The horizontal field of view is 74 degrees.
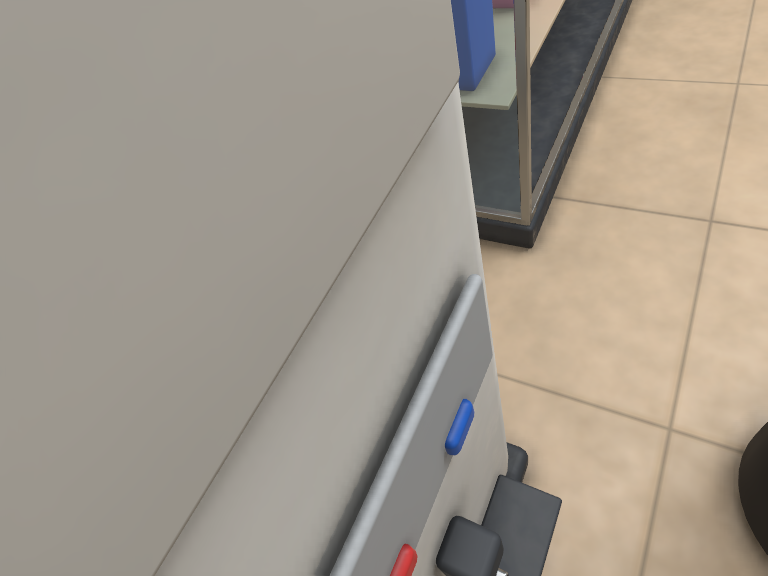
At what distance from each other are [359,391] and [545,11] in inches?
48.54

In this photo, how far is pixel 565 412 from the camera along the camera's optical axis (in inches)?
40.89

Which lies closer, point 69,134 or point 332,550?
point 69,134

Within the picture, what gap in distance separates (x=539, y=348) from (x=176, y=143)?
1.095 meters

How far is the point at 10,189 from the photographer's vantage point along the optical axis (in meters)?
0.099

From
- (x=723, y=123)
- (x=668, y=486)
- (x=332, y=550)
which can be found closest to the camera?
(x=332, y=550)

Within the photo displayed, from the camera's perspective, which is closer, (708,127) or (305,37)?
(305,37)

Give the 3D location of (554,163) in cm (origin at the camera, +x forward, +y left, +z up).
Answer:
(132.8, -44.4, 32.5)

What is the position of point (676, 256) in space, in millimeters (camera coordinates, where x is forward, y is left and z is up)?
(1189, -683, 74)

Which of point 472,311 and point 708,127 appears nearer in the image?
point 472,311

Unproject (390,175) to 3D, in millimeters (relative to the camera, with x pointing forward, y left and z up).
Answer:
(233, -3, 52)

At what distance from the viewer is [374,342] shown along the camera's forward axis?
0.961ft

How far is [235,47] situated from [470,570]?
0.555m

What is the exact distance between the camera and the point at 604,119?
151.7cm

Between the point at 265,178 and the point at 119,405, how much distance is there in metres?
0.078

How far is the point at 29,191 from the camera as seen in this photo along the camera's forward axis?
10.2cm

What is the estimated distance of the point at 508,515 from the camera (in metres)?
0.774

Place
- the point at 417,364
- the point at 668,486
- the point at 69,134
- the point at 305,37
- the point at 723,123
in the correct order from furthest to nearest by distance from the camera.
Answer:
the point at 723,123
the point at 668,486
the point at 417,364
the point at 305,37
the point at 69,134

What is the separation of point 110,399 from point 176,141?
0.222 ft

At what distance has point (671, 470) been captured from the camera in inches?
36.70

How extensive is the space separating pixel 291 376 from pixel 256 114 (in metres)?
0.117

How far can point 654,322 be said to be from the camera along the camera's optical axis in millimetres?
1107

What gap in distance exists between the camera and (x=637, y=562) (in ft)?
2.832
